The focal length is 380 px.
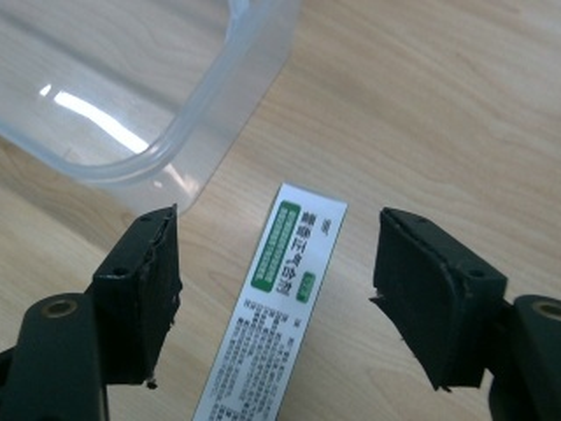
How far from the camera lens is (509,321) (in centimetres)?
7.1

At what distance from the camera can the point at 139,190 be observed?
0.24 m

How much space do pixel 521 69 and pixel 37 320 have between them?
0.34 m

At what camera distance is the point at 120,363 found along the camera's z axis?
0.07 metres

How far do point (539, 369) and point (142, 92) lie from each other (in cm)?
26.8

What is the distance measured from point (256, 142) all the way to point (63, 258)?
146 millimetres

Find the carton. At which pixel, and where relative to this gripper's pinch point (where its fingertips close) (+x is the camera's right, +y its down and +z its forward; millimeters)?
[272,307], offset (-1, 30, 30)

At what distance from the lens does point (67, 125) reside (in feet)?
0.83

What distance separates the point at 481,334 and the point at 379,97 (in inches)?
9.04

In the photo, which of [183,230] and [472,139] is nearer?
[183,230]

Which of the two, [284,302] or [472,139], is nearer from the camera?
[284,302]

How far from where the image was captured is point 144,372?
72 millimetres

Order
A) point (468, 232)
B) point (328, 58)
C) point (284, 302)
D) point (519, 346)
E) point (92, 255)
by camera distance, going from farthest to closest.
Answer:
point (328, 58) > point (468, 232) > point (92, 255) > point (284, 302) > point (519, 346)

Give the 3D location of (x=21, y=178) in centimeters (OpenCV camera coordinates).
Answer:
(-17.3, -2.2, 23.9)

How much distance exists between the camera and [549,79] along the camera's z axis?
0.953ft

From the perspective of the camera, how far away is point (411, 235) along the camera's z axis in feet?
0.29

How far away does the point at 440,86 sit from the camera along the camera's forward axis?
0.28 m

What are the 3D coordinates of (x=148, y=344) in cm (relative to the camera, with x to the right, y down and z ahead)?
(-2.6, 2.6, 7.2)
